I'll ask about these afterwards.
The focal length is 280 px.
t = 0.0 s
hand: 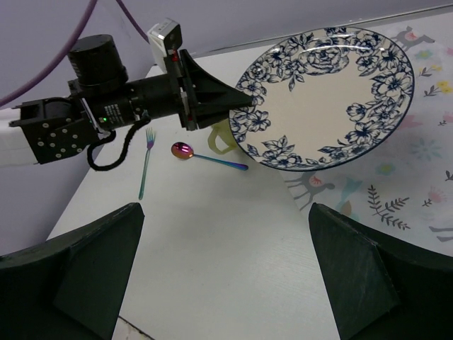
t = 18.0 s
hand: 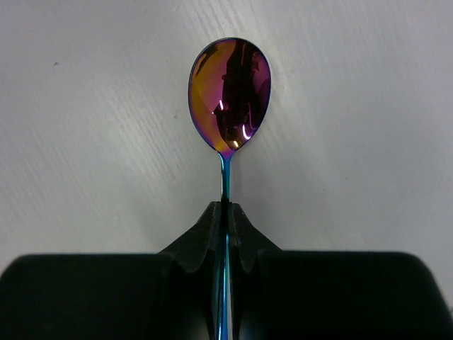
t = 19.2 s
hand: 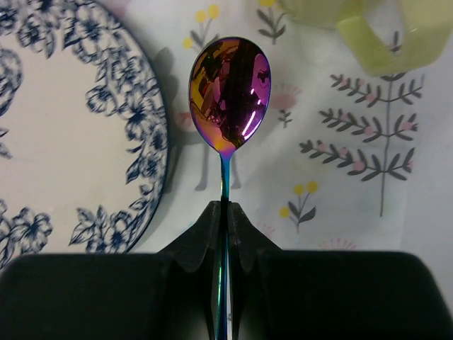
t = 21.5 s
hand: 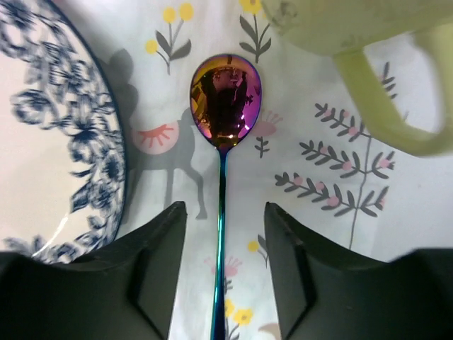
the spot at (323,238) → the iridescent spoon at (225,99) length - 9.1 cm
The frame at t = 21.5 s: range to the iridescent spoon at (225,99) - 15.2 cm
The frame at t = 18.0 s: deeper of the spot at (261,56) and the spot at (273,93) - the spot at (273,93)
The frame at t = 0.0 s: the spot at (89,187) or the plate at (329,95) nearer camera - the plate at (329,95)
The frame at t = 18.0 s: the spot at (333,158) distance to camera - 15.8 cm
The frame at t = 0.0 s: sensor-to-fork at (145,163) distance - 70.8 cm
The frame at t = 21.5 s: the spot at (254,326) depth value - 19.5 cm
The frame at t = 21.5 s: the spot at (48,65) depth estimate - 14.9 cm
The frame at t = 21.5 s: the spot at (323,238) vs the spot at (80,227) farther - the spot at (80,227)
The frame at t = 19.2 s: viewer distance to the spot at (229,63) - 11.7 cm
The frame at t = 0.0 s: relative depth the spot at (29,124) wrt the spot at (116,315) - 19.4 cm
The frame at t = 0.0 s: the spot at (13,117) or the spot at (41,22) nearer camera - the spot at (13,117)
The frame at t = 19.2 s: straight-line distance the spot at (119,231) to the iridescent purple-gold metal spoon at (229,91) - 13.9 cm
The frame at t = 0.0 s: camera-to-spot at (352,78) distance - 33.5 cm
